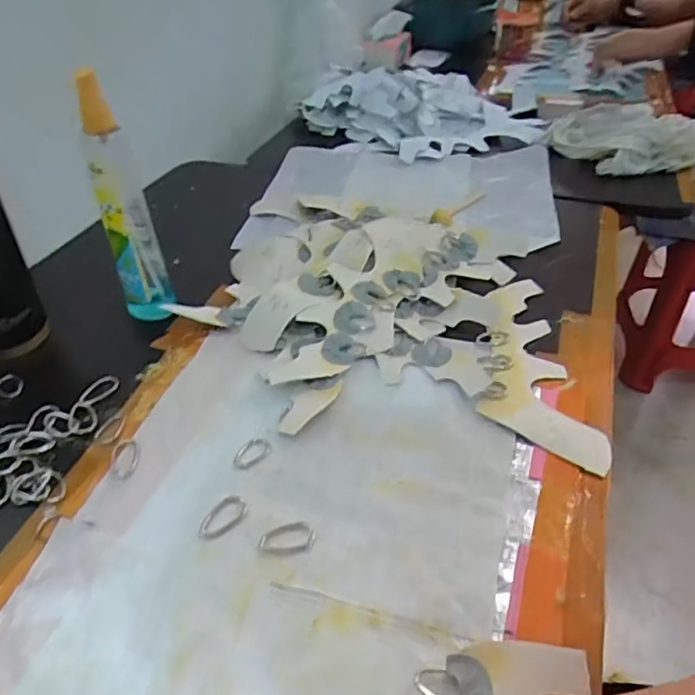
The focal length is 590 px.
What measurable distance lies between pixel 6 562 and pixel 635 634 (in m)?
1.07

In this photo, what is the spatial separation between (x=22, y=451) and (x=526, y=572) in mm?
359

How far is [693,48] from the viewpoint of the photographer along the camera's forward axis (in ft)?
3.65

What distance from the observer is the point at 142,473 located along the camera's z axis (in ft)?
1.37

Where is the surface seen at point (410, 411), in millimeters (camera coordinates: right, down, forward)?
(48, 48, 451)

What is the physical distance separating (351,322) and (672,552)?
3.301 ft

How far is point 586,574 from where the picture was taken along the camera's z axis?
1.162 ft

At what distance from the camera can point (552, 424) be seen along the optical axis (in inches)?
16.98

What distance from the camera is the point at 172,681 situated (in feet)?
0.98

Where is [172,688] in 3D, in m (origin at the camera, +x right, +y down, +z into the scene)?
(-0.087, 0.170, 0.297)

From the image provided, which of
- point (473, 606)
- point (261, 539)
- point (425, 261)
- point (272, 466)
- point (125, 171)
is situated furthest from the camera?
point (425, 261)

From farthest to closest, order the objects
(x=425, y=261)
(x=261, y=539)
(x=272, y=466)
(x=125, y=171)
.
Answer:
(x=425, y=261), (x=125, y=171), (x=272, y=466), (x=261, y=539)

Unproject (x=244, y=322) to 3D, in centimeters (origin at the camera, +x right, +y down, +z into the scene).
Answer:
(-9.0, -2.2, 52.2)

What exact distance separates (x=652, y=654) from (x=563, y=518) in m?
0.87

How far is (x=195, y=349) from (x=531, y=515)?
0.31 m

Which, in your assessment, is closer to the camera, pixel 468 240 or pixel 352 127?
pixel 468 240

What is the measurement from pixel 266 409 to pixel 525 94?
3.399 ft

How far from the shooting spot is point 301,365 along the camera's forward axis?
0.48 meters

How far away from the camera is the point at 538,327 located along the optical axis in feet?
1.75

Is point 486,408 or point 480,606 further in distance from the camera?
point 486,408

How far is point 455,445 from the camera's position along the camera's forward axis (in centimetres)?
42.5

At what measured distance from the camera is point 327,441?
42.8 centimetres

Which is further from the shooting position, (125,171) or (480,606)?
(125,171)
